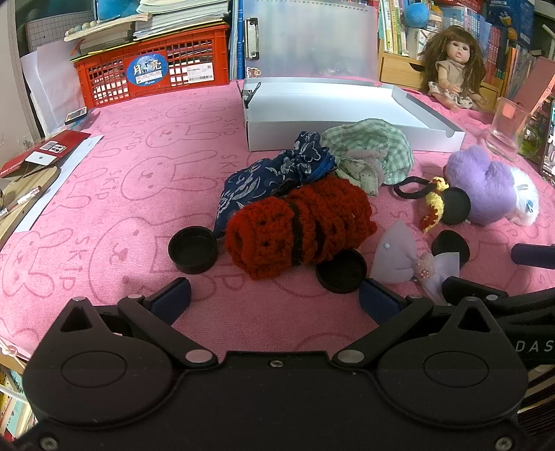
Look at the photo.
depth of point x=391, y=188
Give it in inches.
9.1
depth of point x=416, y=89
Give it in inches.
22.5
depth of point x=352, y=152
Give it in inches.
7.6
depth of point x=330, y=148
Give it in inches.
7.9
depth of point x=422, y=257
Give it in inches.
6.0
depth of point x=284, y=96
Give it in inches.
16.4
